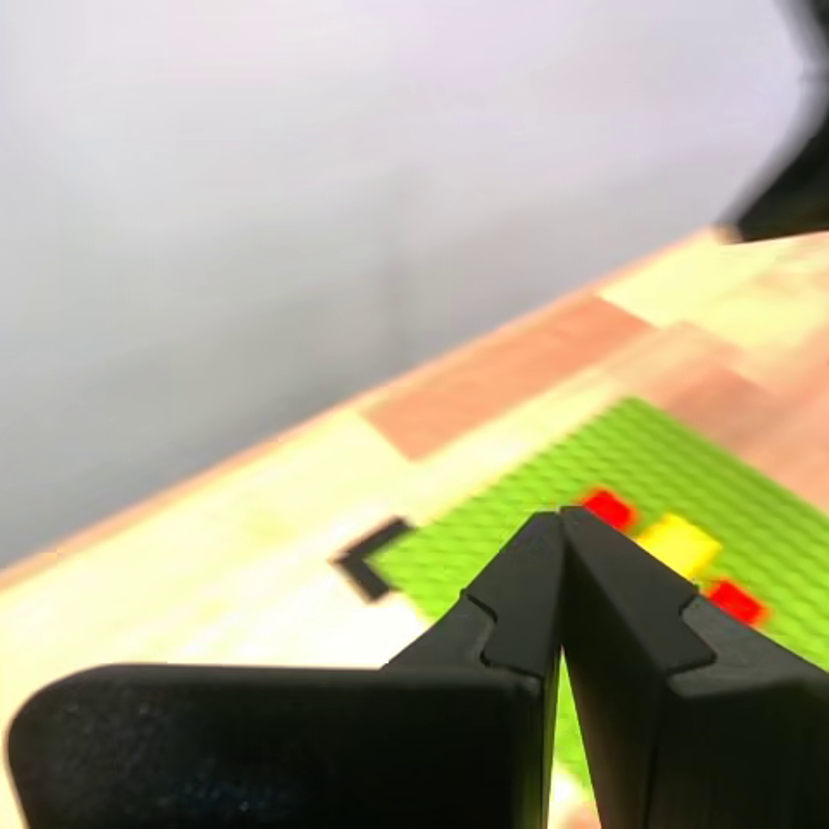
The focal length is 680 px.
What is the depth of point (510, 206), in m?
1.270
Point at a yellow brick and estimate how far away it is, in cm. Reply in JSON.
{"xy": [674, 539], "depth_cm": 42.4}
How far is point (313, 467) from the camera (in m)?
0.488
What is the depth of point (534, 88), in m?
1.175
